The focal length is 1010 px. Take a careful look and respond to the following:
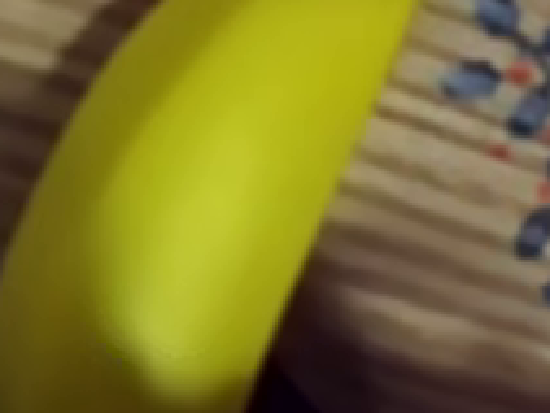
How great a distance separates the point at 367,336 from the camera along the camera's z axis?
0.435 ft

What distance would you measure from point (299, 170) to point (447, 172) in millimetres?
30

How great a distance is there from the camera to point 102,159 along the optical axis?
0.337ft

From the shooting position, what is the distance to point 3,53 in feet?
0.387

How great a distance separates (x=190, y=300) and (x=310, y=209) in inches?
0.64

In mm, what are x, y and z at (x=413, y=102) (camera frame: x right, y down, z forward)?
(17, -13, 125)

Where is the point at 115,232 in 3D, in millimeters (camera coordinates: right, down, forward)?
(-16, 3, 101)

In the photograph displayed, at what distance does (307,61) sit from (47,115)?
0.116ft

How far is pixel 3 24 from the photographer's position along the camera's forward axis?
0.383 ft

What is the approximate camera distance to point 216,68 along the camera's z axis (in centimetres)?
10.2

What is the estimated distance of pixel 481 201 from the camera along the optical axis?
0.130 m

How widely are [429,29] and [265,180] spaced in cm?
3.4

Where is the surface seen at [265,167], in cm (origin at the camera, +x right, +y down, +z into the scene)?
(-0.1, -0.4, 10.3)

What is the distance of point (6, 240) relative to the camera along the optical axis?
124mm

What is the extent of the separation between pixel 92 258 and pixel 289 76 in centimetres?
2.7

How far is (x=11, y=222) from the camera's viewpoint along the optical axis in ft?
0.405

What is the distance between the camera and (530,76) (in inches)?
4.97

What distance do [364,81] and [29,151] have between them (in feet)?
0.140
